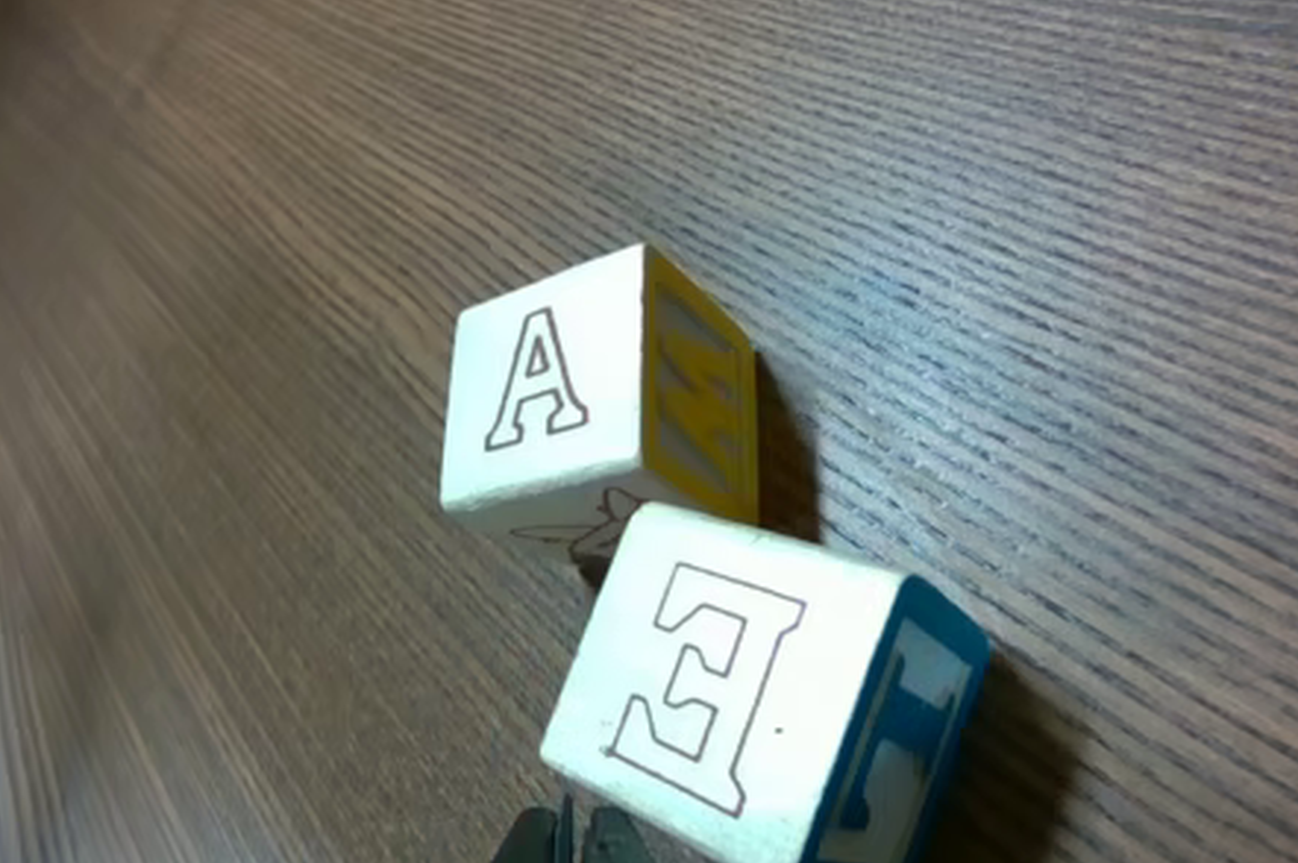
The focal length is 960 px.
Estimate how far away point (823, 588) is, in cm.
8.6
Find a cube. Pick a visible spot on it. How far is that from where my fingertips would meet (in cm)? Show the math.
Where the fingertips would meet: at (573, 852), depth ≈ 9.5 cm
Cube: at (776, 667), depth ≈ 8.6 cm
Ahead = object depth − fingertip depth = 8.6 − 9.5 = -0.9 cm
Right of the fingertips ≈ 1.8 cm
Down from the fingertips ≈ -2.0 cm
Distance = √(ahead² + right² + down²) = √((-0.9)² + 1.8² + (-2.0)²) = 2.8 cm
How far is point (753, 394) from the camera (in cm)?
13.2
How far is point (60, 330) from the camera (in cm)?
29.8
